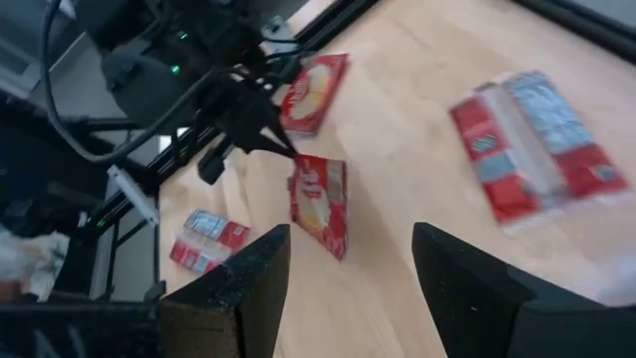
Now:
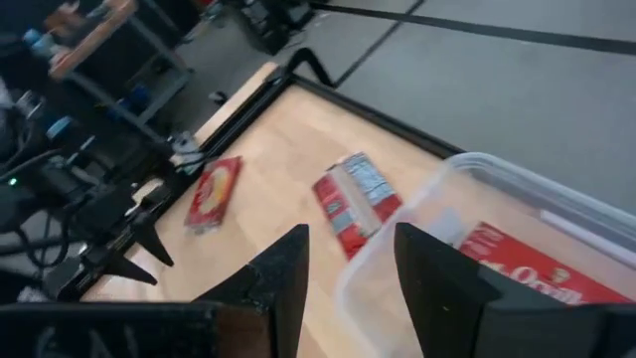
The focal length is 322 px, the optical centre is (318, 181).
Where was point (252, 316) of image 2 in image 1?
on the gripper
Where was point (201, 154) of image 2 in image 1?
[296, 45]
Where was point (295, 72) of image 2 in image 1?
out of view
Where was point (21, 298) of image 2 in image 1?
[109, 175]
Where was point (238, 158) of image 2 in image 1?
[345, 56]
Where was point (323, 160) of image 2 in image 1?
[471, 74]
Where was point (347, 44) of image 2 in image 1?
out of view
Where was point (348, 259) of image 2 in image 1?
[497, 219]
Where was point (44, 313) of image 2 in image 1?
on the gripper
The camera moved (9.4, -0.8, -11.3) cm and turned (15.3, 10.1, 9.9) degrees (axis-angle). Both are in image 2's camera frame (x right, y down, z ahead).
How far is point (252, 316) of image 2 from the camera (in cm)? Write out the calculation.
In image 1: it moves with the camera, so can't triangulate
Estimated depth ≈ 4.7 cm
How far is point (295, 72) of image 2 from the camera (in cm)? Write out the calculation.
In image 1: out of view, so can't triangulate
Estimated depth ≈ 77.6 cm
